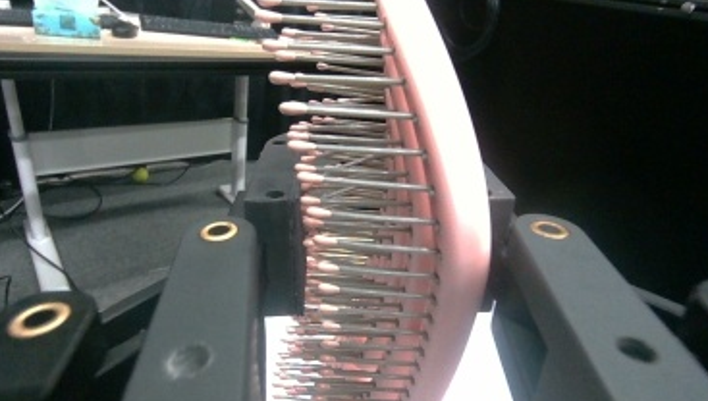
- Kindly provide the distance between the spot at pixel [284, 259] and the spot at pixel [224, 112]. Measure in cm.
= 194.5
- Compute the depth of the spot at pixel [284, 259] in camera coordinates. Measure in cm.
= 8.4
- Which is closest to the camera between the spot at pixel [224, 112] and the spot at pixel [406, 51]?
= spot at pixel [406, 51]
- quick q: the spot at pixel [620, 222] farther from cam than the spot at pixel [427, 390]?
= Yes.
- Range to the spot at pixel [400, 307]? Measure in cm.
= 9.1
- Depth estimate for the spot at pixel [616, 12], please. Measure in cm.
= 97.3
- Determine the distance from the spot at pixel [406, 51] to the spot at pixel [400, 307]. Measure in cm.
= 5.3
